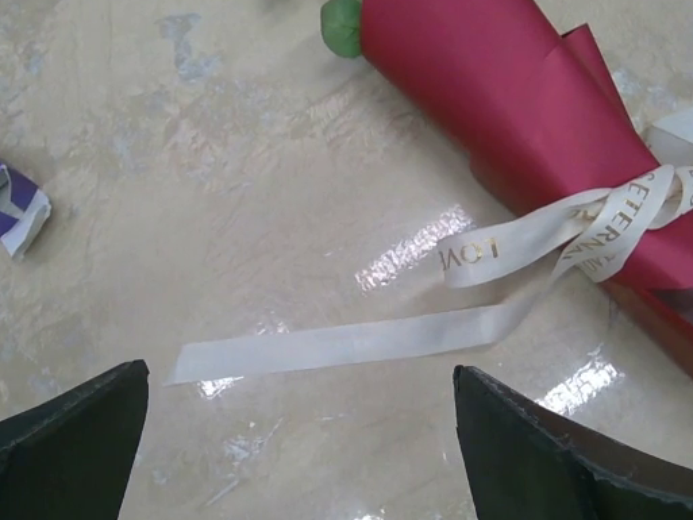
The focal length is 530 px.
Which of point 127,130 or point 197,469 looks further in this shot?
point 127,130

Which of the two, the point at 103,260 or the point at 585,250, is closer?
the point at 585,250

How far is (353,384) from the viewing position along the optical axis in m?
0.335

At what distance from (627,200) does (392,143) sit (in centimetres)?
15.4

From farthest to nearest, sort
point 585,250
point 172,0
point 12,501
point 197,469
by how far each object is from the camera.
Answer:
point 172,0 > point 197,469 > point 585,250 > point 12,501

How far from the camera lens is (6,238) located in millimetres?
356

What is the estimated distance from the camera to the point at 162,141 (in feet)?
1.218

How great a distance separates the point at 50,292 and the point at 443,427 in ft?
0.923

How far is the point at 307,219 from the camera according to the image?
1.166 feet

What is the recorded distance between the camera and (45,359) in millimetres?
349

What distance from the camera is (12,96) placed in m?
0.384

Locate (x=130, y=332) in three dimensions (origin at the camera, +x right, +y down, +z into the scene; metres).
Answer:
(-0.147, 0.049, 0.349)

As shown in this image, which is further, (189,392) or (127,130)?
(127,130)

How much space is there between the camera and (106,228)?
0.363 metres

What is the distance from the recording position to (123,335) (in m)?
0.349

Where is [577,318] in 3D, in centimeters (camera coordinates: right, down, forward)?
(14.5, 3.7, 33.4)

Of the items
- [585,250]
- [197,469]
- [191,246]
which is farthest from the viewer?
[191,246]

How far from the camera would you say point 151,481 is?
33.1 centimetres

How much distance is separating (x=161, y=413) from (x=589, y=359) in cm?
27.7

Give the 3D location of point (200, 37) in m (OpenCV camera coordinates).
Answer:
(-0.106, -0.161, 0.383)

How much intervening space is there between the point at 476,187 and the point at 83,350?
0.940 feet

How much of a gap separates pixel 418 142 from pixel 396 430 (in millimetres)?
189

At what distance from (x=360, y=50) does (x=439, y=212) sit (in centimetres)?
11.4
